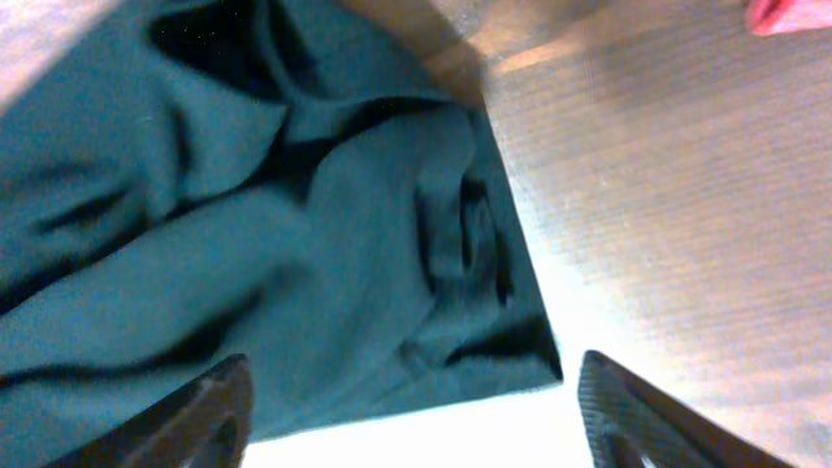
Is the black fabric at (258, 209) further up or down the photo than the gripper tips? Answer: Up.
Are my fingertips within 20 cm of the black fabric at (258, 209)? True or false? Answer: True.
